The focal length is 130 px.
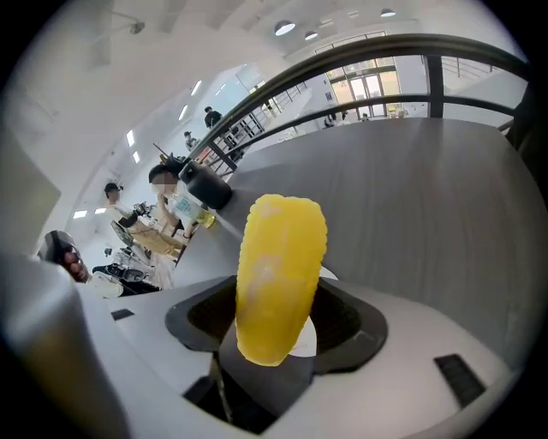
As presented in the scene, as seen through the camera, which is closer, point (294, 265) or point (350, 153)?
point (294, 265)

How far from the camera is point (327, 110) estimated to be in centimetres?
43.8

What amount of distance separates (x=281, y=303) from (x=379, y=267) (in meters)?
0.18

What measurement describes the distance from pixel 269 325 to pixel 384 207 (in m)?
0.25

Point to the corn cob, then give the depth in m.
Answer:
(279, 272), 0.064 m

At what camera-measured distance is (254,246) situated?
0.07m

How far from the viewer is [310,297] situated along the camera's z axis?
0.224 ft

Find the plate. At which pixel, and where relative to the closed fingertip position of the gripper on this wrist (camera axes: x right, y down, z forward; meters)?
(330, 273), offset (0.095, 0.035, 0.080)

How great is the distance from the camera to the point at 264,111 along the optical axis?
371.7cm

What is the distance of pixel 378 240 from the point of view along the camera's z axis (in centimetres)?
17.4

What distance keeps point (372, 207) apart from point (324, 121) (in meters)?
6.79

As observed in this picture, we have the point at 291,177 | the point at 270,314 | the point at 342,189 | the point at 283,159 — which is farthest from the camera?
the point at 283,159

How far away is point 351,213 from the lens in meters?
0.22

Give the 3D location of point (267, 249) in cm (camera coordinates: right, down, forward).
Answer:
(-0.4, 1.6, 6.7)

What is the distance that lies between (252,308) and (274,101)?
531.4 cm

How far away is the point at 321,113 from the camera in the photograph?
464 mm

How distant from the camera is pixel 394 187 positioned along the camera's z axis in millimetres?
192

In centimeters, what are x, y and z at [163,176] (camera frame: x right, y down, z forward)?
(-95.6, -35.7, 89.4)

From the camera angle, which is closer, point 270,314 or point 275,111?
point 270,314
